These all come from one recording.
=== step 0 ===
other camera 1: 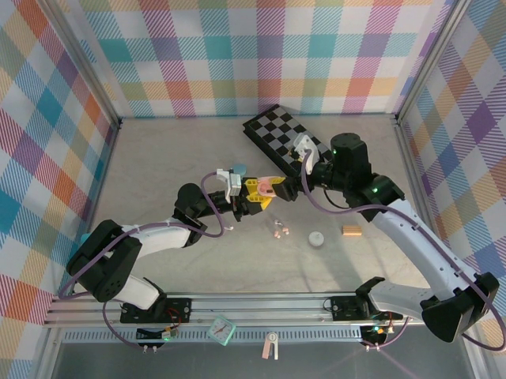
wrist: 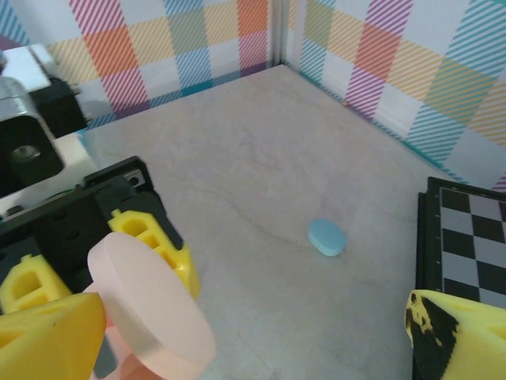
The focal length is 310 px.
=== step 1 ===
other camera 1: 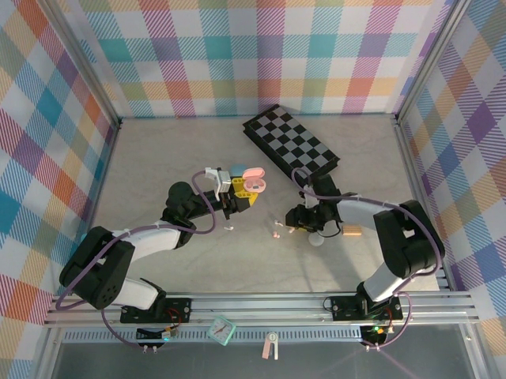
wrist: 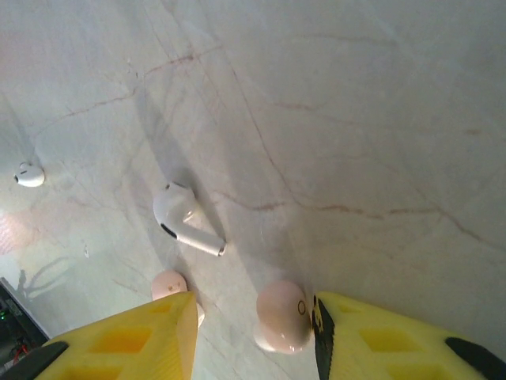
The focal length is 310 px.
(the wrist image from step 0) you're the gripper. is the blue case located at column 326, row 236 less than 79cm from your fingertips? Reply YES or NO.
YES
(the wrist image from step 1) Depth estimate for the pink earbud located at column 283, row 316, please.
9.0cm
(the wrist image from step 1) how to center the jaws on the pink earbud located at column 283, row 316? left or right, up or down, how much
0.8cm to the right; 0.0cm down
